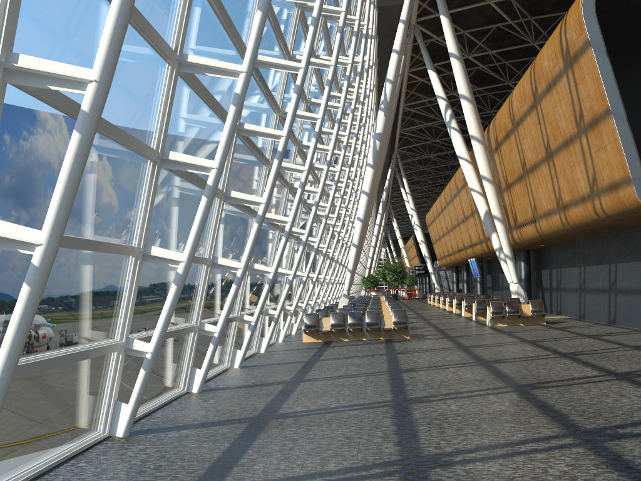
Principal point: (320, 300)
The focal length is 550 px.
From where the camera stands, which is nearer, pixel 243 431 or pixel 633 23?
pixel 243 431

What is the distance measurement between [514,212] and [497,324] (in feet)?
17.6

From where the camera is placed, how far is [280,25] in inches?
416

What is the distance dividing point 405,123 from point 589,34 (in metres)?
41.5

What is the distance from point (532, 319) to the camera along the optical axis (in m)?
19.4

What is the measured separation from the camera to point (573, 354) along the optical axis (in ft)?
38.0

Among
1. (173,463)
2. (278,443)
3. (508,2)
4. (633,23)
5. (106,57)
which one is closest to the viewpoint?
(106,57)

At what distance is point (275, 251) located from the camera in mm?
14480

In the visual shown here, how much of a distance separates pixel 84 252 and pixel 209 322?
451 cm

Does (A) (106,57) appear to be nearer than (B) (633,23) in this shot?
Yes

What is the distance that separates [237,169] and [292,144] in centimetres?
452

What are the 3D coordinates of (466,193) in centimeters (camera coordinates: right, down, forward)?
(802, -585, 3029)

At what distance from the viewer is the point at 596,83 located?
12.6m

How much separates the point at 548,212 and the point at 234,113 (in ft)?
48.5

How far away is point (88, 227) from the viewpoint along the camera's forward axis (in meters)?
5.33

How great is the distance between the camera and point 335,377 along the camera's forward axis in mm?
10023

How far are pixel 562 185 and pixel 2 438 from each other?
52.5ft

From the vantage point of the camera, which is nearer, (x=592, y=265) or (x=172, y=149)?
(x=172, y=149)

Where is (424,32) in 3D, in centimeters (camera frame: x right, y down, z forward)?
(633, -1634, 3372)

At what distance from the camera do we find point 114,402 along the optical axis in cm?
654

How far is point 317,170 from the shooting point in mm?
17016

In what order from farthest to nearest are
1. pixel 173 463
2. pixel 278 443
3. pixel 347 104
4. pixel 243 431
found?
pixel 347 104
pixel 243 431
pixel 278 443
pixel 173 463

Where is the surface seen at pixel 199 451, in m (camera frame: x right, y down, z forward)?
(-1.26, 1.58, 5.77)
